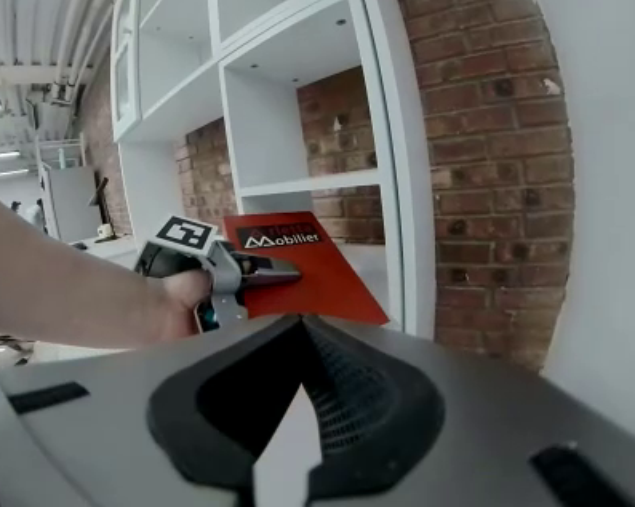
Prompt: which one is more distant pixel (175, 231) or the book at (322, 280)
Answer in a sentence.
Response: Of pixel (175, 231) and the book at (322, 280), the more remote from the camera is the book at (322, 280).

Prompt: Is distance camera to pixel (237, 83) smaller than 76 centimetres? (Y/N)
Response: Y

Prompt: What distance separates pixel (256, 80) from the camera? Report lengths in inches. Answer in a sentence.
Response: Seen from the camera, pixel (256, 80) lies at a depth of 15.4 inches.

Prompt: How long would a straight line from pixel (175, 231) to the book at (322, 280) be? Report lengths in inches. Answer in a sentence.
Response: As the crow flies, pixel (175, 231) to the book at (322, 280) is 8.0 inches.

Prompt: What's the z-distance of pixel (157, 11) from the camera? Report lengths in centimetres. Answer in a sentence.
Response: The z-distance from the camera to pixel (157, 11) is 38.4 centimetres.

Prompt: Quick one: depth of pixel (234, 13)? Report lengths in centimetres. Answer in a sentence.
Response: Along the camera's viewing axis, pixel (234, 13) is 31.2 centimetres out.

